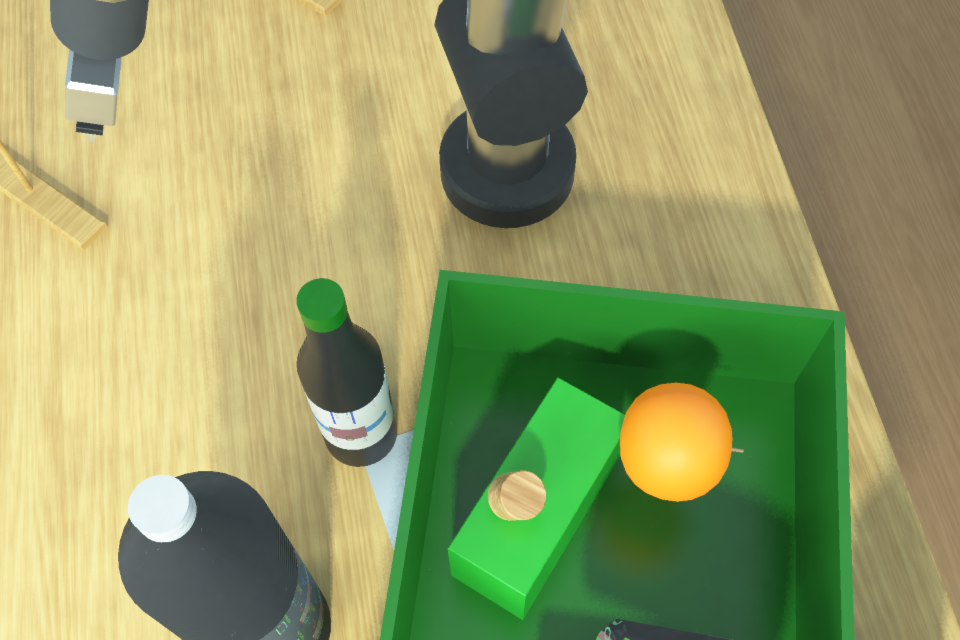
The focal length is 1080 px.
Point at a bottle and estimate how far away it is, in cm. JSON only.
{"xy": [216, 563], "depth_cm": 56.9}
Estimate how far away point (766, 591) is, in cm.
81.8
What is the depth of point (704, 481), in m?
0.739
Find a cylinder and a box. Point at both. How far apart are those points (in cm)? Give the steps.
Cylinder: at (517, 495), depth ~ 73.6 cm
Box: at (571, 481), depth ~ 77.5 cm
Gap across the image ~ 4.0 cm
Depth gap = 77.5 - 73.6 = 3.9 cm
Total distance = sqrt(gap across the image**2 + depth gap**2) = sqrt(4.0**2 + 3.9**2) = 5.6 cm
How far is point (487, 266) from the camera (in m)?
0.952
